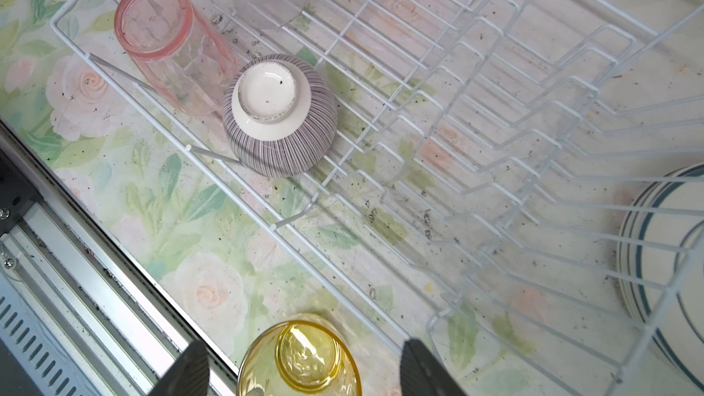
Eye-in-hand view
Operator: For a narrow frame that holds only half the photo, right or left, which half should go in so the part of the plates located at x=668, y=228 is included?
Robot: right
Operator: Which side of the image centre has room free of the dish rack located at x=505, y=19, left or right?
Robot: left
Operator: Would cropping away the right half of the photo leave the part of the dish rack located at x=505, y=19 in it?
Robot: no
